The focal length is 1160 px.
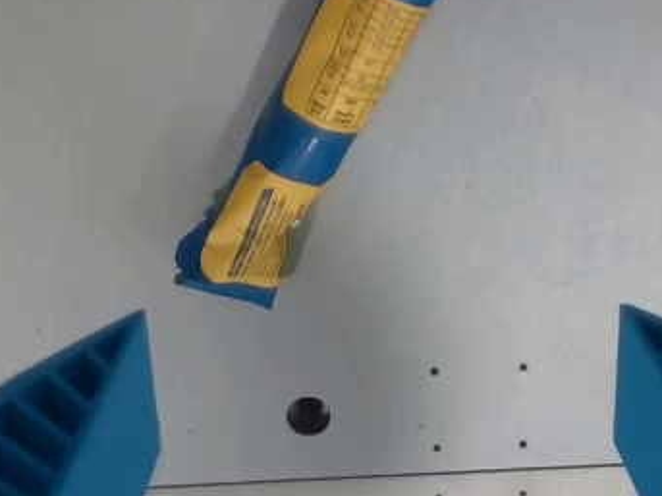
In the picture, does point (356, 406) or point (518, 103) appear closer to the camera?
point (518, 103)

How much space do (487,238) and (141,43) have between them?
146 millimetres

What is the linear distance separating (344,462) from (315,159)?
0.490 feet

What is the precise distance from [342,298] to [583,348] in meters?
0.100

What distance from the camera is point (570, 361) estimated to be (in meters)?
0.469

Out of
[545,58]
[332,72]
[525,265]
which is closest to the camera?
[332,72]

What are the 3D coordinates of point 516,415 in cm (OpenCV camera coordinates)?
(7.7, 7.0, 47.9)

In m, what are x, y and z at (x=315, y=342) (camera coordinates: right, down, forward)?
(-0.006, 0.038, 0.468)

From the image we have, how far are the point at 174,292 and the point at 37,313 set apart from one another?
0.179 ft

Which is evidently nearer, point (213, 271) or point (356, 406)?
point (213, 271)

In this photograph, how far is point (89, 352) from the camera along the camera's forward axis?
0.453ft

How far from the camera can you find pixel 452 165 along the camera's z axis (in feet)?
1.438

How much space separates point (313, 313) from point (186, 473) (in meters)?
0.093

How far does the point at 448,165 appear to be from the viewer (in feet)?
1.438

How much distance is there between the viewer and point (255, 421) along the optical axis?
482mm

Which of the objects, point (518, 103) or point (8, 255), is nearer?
point (518, 103)

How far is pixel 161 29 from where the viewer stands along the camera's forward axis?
0.422m

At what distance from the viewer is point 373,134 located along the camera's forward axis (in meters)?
0.435

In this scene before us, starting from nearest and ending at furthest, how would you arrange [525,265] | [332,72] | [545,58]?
[332,72], [545,58], [525,265]

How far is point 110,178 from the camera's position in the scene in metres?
0.443

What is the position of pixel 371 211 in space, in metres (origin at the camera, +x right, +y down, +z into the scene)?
(0.015, -0.014, 0.446)

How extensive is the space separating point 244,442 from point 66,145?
0.463 feet

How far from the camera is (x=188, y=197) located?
1.462 ft
